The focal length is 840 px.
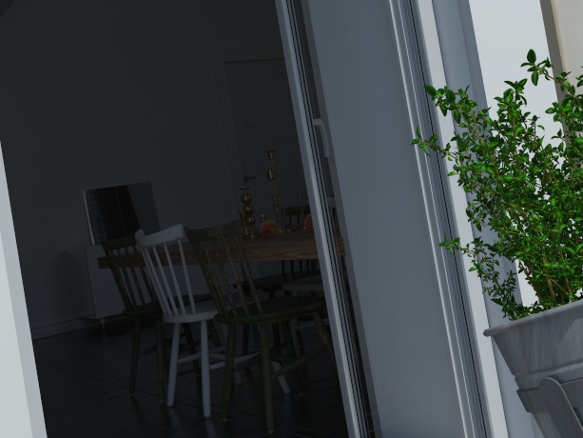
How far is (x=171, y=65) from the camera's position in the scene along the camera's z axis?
8243mm

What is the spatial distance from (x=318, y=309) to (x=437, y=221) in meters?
1.36

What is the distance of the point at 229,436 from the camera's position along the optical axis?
3.29 metres

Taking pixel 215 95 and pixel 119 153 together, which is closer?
pixel 119 153

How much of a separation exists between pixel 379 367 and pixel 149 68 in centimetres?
856

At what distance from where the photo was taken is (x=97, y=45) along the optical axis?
7.83 meters

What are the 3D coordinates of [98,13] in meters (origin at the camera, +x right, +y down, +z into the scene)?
(-1.85, -1.96, 7.85)

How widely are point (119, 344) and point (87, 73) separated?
2.83 m

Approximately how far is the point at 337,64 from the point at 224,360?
499 inches

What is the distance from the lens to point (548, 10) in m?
2.09

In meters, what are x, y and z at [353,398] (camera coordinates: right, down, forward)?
(0.19, 0.55, 2.64)

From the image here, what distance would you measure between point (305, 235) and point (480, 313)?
1.31 meters

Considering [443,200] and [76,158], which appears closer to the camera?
[443,200]

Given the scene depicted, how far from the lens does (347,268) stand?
15191mm

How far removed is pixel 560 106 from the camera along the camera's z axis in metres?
0.68

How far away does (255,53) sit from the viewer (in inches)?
345

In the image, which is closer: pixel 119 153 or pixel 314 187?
pixel 314 187

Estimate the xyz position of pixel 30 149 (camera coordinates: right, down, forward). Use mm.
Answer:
(-2350, -629, 7420)

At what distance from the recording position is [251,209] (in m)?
4.00

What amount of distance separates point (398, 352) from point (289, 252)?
12.7m

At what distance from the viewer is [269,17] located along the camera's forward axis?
893 cm

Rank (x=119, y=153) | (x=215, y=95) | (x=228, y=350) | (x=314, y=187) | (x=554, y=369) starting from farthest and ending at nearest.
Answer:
(x=215, y=95)
(x=119, y=153)
(x=228, y=350)
(x=314, y=187)
(x=554, y=369)

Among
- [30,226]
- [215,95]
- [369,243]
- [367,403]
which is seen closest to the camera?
[30,226]
